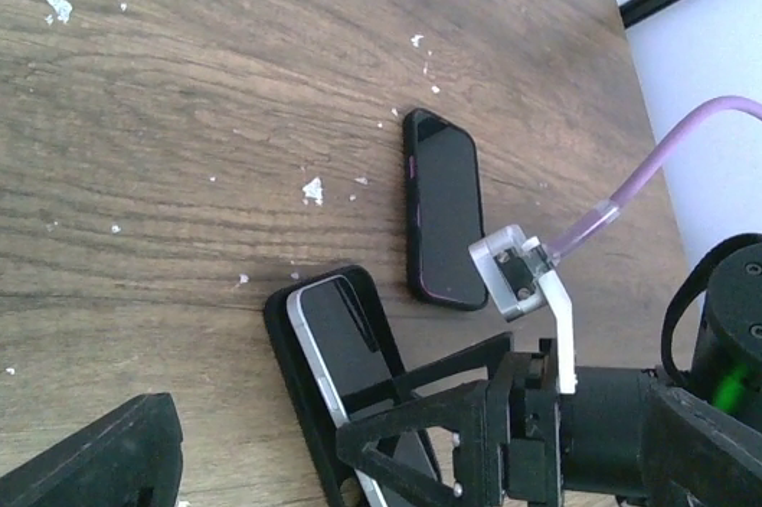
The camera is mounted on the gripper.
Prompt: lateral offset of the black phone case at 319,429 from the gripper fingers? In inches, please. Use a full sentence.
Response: Relative to the jaws, the side-to-side position of the black phone case at 319,429 is 1.8in left.

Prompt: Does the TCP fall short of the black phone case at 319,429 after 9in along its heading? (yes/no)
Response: no

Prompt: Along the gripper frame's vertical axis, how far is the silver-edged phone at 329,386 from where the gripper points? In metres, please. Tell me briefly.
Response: It's 0.125m down in the gripper's frame.

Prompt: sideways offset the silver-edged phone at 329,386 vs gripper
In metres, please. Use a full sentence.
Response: The horizontal offset in the image from the tool tip to the silver-edged phone at 329,386 is 0.040m left.

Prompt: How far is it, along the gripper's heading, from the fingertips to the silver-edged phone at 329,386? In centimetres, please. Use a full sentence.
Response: The axial distance from the jaws to the silver-edged phone at 329,386 is 15.0cm.

